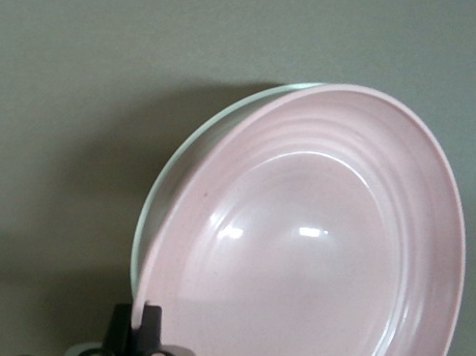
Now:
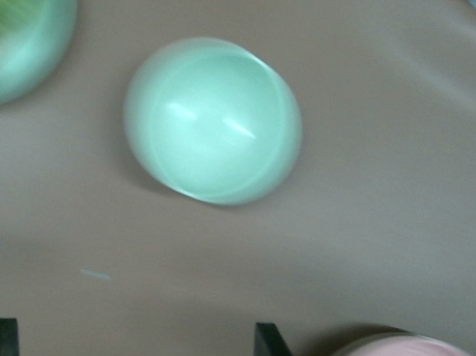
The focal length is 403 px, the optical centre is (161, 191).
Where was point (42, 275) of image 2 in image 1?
out of view
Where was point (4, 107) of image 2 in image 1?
out of view
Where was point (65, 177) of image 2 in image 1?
out of view
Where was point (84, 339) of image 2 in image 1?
out of view
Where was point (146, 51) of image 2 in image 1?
out of view
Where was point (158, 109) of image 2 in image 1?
out of view
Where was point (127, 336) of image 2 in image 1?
out of view
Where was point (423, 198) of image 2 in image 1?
out of view
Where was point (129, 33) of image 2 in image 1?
out of view
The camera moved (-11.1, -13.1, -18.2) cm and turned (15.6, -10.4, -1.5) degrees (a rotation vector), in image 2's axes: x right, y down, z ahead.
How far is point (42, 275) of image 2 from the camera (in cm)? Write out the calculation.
Match in image 1: out of view, so can't triangulate
Depth by eye ~ 38.5 cm
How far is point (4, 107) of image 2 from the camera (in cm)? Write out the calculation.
Match in image 1: out of view, so can't triangulate
Depth by eye ~ 38.8 cm
